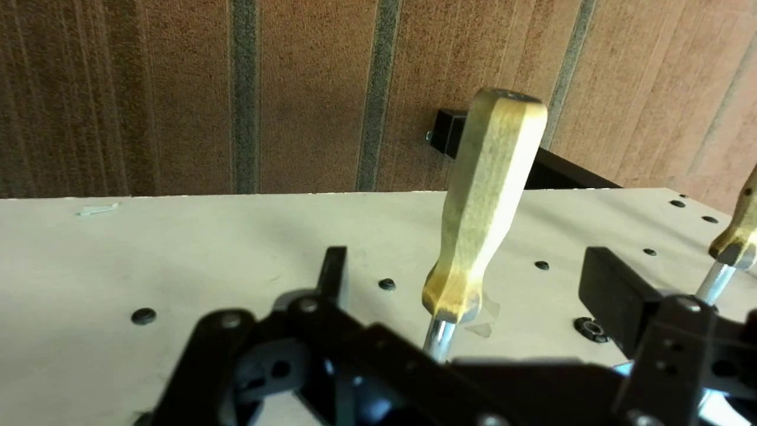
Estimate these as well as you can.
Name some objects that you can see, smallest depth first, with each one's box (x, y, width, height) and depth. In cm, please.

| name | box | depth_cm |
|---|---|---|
| wooden handle screwdriver | [422, 88, 125, 274] | 19.1 |
| black round nut | [131, 308, 26, 17] | 26.9 |
| black metal bracket | [429, 109, 191, 80] | 85.1 |

